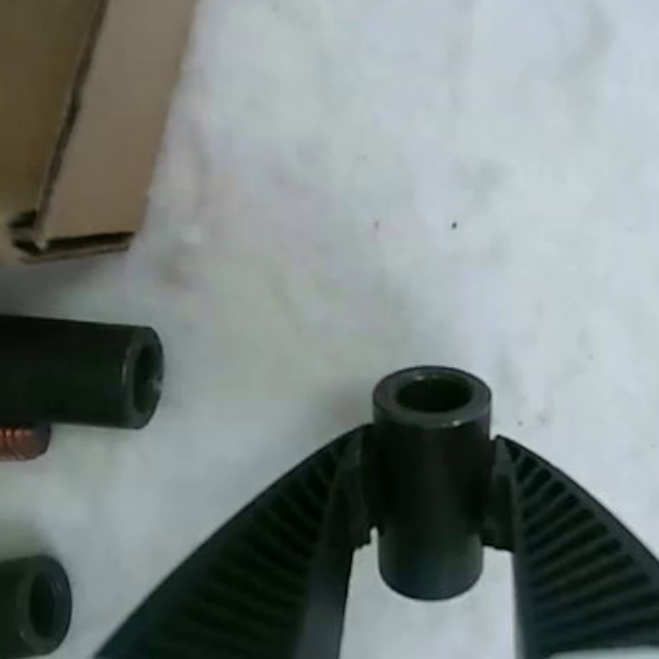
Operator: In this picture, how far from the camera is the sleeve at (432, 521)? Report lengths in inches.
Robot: About 4.7 in.
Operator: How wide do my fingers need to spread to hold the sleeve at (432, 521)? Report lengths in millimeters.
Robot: About 18 mm.
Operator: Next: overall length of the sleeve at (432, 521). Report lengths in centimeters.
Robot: About 3.9 cm.
